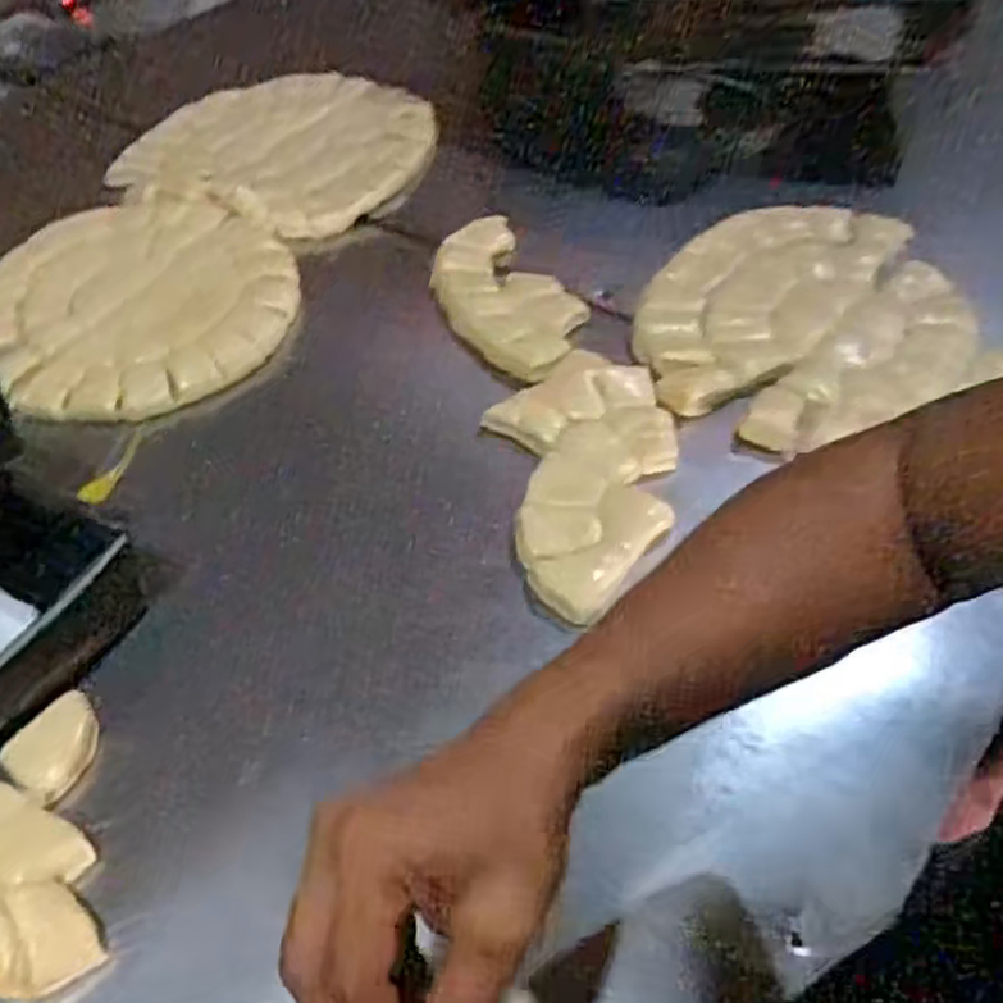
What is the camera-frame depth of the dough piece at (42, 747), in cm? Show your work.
Edges: (13, 782), (92, 704)
True span across the view ≈ 6.5 cm
Apparent span = √((92 − 13)² + (782 − 704)²) = 111 px
Focal length ≈ 990 px
Distance = focal length × true span / apparent span = 990 × 6.5 / 111 = 58.0 cm
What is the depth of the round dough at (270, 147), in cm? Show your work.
Edges: (104, 182), (436, 118)
True span across the view ≈ 37.5 cm
Apparent span = √((436 − 104)² + (182 − 118)²) = 338 px
Distance = focal length × true span / apparent span = 990 × 37.5 / 338 = 109.8 cm
